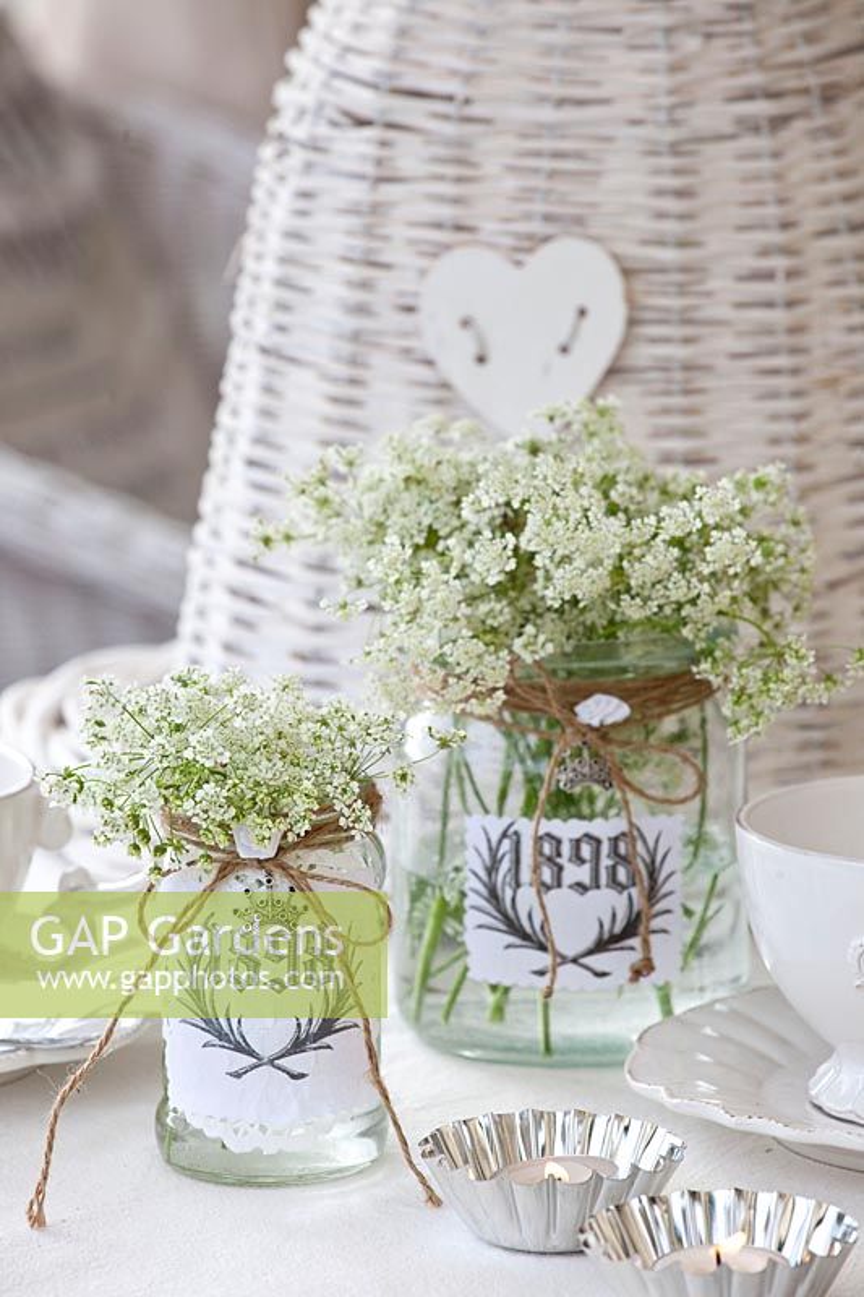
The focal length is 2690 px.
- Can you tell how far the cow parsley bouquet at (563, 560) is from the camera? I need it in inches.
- 33.4 in
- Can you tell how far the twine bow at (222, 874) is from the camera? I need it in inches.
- 31.7 in
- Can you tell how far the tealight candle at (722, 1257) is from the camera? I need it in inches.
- 28.9 in
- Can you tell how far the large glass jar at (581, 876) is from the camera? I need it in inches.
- 35.0 in
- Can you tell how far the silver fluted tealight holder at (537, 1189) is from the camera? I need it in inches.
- 30.0 in
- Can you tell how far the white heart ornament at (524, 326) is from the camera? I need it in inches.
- 41.9 in
